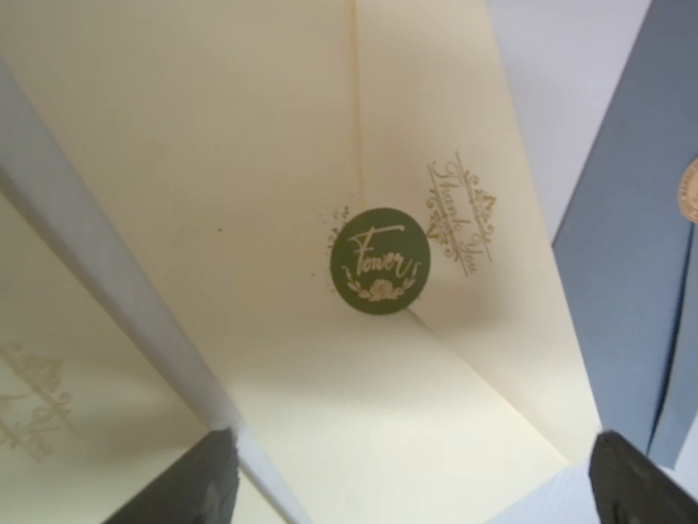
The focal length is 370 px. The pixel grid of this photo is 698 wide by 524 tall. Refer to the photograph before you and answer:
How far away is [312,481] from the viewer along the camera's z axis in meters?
0.13

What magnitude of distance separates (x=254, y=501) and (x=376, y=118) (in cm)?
12.2

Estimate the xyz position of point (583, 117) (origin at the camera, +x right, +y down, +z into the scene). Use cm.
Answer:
(7.8, -4.5, 10.8)

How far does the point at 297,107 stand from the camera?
9.9 centimetres

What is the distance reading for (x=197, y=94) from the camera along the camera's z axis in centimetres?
9.5

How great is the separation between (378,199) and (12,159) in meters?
0.09

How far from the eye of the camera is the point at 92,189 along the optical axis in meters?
0.10

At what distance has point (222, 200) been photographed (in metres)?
0.10

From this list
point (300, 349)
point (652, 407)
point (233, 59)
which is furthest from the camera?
point (652, 407)

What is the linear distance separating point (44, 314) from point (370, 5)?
4.43 inches

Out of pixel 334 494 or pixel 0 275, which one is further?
pixel 334 494

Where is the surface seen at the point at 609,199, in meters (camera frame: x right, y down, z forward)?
(0.094, -0.021, 0.117)

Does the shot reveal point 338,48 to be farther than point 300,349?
No

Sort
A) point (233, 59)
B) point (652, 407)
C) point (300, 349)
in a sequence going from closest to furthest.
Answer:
point (233, 59), point (300, 349), point (652, 407)

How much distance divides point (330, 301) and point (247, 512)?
73 millimetres

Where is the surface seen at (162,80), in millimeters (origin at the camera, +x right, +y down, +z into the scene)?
(-42, -40, 94)

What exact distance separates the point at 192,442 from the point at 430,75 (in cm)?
12.5

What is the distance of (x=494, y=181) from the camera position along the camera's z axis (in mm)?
111

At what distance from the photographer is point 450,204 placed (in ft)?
0.36

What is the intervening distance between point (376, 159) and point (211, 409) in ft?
0.28

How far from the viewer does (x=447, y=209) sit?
11.2cm

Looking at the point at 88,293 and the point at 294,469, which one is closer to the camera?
the point at 88,293

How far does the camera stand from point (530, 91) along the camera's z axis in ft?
0.34
